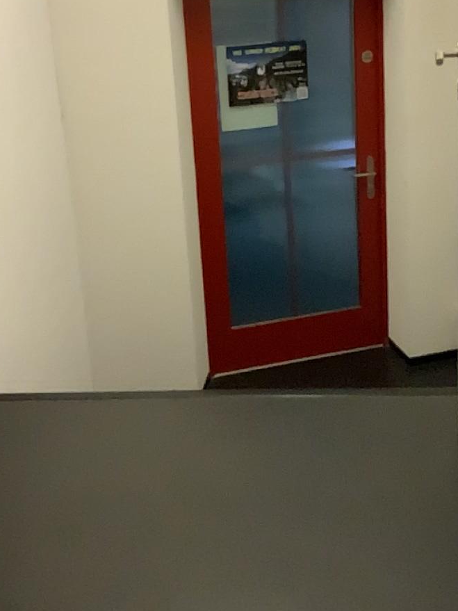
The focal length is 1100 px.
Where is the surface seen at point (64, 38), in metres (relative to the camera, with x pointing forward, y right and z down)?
(4.70, -0.70, -1.14)

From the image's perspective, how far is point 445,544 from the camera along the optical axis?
2463mm

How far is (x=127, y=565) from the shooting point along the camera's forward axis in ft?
8.12

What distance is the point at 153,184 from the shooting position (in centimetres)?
494

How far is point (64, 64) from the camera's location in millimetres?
4741

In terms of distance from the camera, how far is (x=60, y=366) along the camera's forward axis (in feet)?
14.9

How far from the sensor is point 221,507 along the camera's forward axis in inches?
105

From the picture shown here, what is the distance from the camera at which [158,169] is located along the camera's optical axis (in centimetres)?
491

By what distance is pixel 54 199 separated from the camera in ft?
15.1

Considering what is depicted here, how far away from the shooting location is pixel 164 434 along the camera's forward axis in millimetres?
3030
